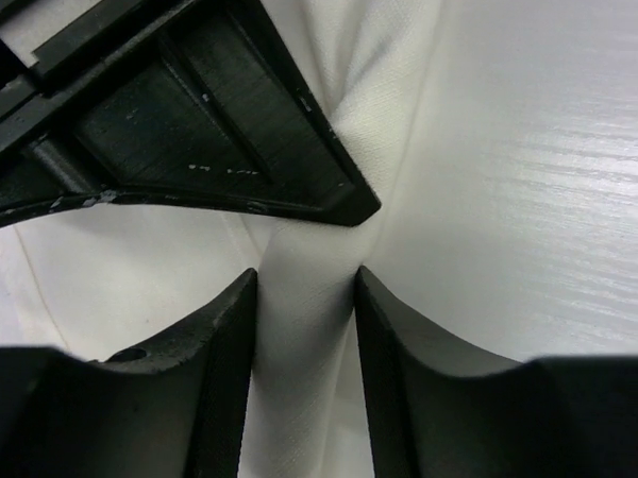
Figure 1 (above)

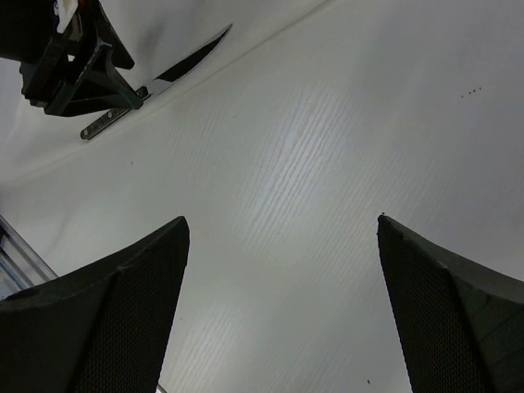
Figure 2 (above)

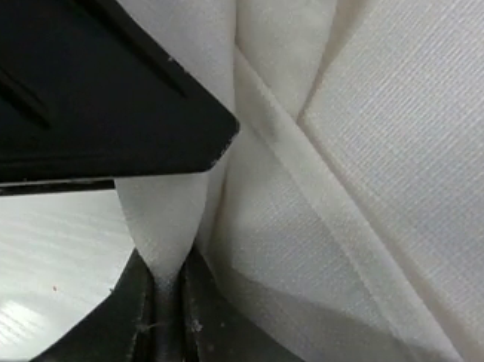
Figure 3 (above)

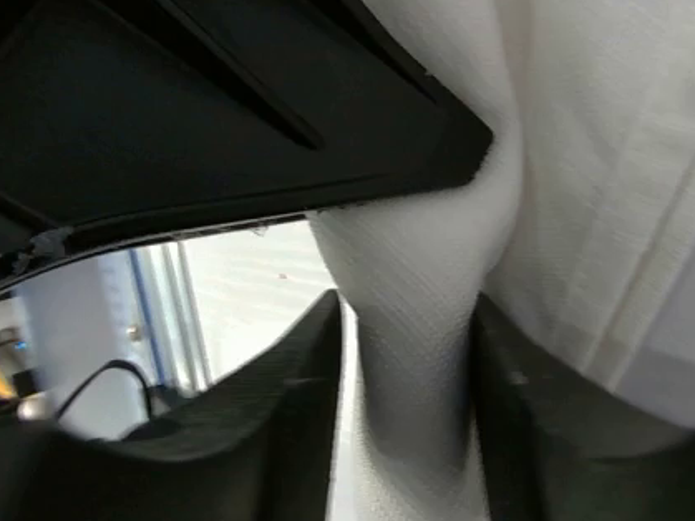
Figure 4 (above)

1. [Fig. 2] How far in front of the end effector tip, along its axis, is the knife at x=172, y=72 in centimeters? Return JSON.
{"answer_cm": 23.6}
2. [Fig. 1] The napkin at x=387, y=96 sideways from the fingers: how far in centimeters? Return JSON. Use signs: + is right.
{"right_cm": 2.8}
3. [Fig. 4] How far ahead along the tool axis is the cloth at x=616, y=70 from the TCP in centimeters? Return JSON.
{"answer_cm": 1.1}
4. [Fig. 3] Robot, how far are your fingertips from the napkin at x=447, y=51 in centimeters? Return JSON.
{"answer_cm": 8.3}
